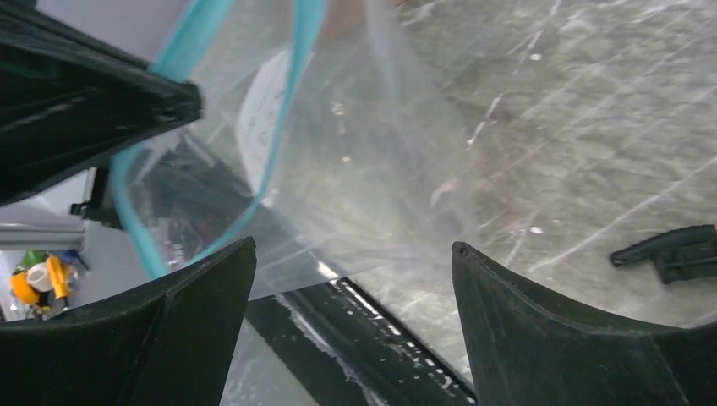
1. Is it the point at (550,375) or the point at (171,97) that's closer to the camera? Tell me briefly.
The point at (550,375), it seems.
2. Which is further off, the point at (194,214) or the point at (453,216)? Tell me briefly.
The point at (194,214).
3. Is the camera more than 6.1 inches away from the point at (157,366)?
nope
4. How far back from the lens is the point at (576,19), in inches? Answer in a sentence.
It's 11.3 inches away.
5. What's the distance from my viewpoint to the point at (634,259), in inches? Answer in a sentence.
Its depth is about 9.5 inches.
